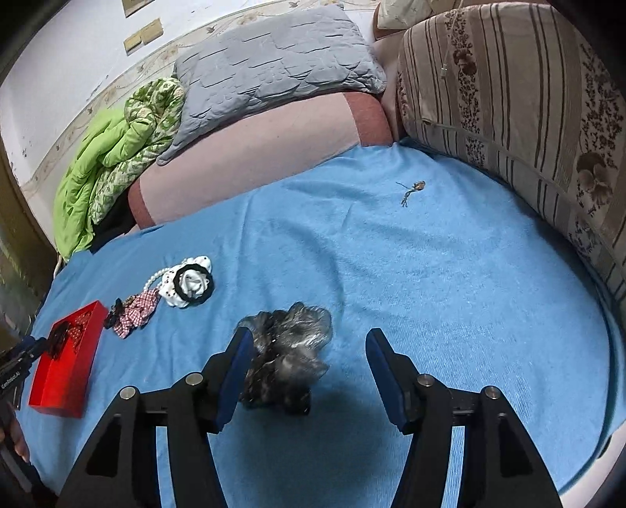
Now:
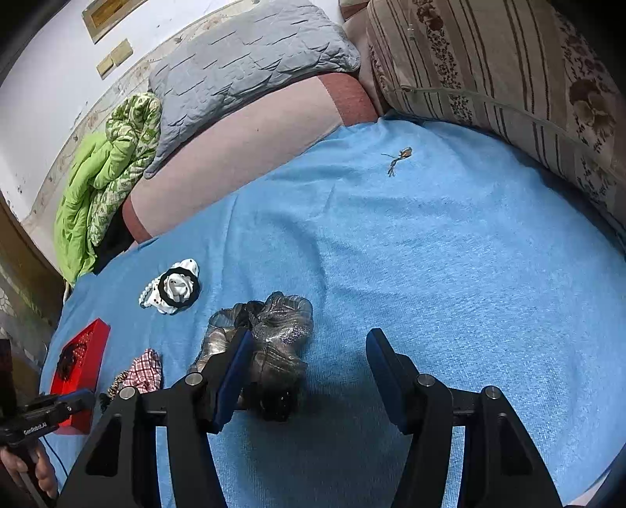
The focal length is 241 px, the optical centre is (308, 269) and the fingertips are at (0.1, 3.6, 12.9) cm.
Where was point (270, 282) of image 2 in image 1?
[288, 291]
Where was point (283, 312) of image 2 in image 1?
[308, 322]
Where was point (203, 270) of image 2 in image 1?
[216, 268]
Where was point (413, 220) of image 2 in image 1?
[422, 252]
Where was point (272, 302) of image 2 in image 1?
[295, 311]
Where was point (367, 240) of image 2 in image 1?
[380, 266]
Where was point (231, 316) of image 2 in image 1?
[255, 323]
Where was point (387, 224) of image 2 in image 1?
[398, 253]
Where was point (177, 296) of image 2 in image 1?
[190, 292]
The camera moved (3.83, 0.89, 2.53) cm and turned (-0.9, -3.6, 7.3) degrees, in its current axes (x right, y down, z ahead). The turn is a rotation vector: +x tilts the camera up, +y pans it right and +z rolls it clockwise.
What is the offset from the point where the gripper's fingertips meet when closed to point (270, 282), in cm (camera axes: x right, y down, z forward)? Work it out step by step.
Match in image 1: (288, 291)
Lens distortion: small
With the camera's turn undone = (288, 291) rotated by (0.9, 3.6, -7.3) degrees = (306, 289)
Parallax in x = 306 - 270 = 36 px
Pixels from centre = 306 - 308 = -2 px
Depth = (focal length * move right - pixels from centre * move ahead) / parallax = (241 * 3.83 - (-2) * 2.53) / 36 = (923.03 - (-5.06)) / 36 = 928.09 / 36 = 25.8 cm
Right of the camera ≈ -4.2 cm
Down from the camera ≈ 1.5 cm
From the fingertips = (right, down, depth) - fingertips = (-4.2, 1.5, 25.8) - (0.1, 3.6, 12.9) = (-4.3, -2.1, 12.9) cm
Between the fingers? no
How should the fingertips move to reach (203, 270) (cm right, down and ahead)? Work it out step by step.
Match in image 1: (216, 268)
Lens distortion: too large to triangulate
Depth ≈ 33.0 cm
Right of the camera ≈ -15.6 cm
Down from the camera ≈ 0.2 cm
From the fingertips = (right, down, depth) - fingertips = (-15.6, 0.2, 33.0) - (0.1, 3.6, 12.9) = (-15.7, -3.4, 20.1) cm
Between the fingers? no
